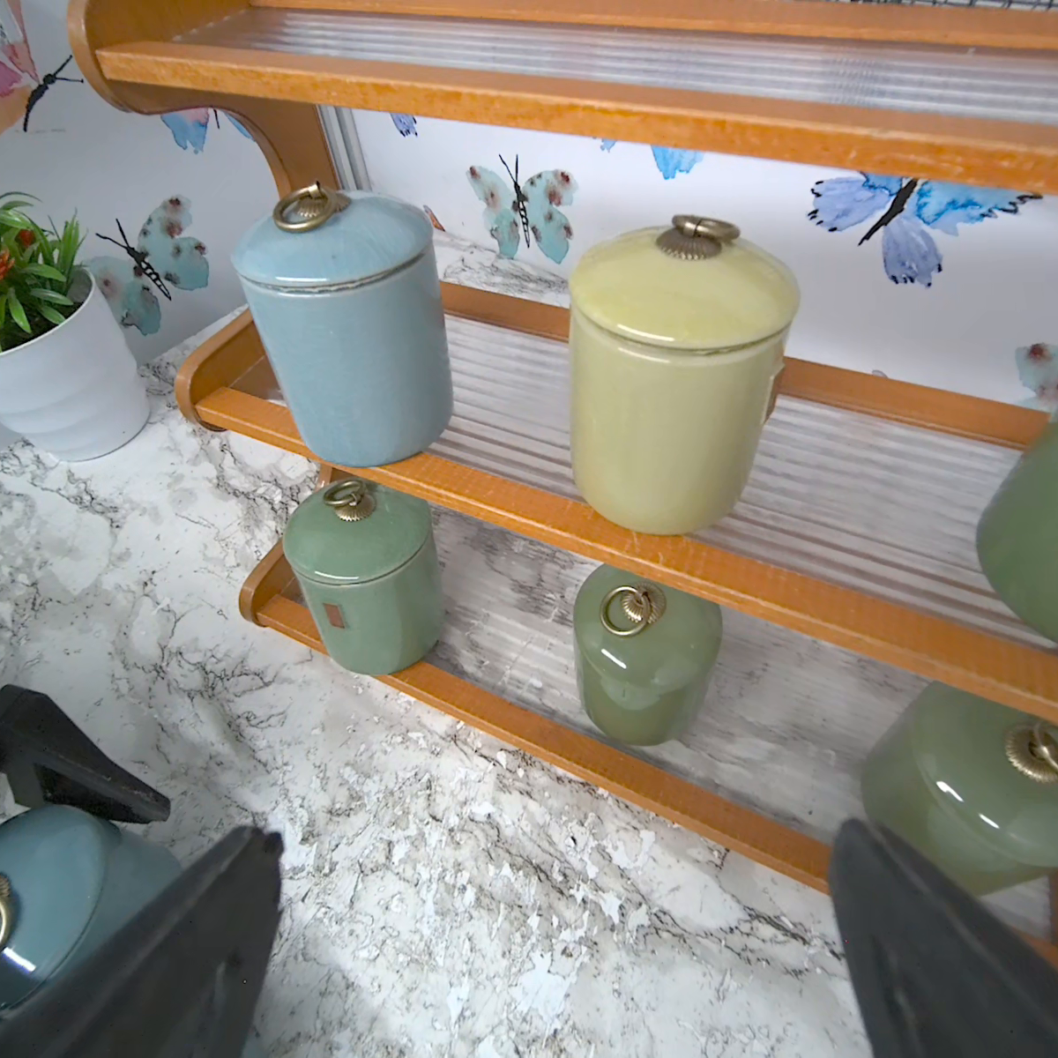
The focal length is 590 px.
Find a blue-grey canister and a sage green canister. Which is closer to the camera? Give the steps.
Blue-grey canister: pixel (334, 262), depth ≈ 21.4 cm
Sage green canister: pixel (357, 534), depth ≈ 31.0 cm
Depths: 21.4 < 31.0
Closer: blue-grey canister
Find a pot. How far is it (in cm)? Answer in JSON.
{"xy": [57, 387], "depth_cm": 46.0}
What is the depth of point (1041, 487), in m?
0.193
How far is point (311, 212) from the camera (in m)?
0.223
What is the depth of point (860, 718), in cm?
35.1
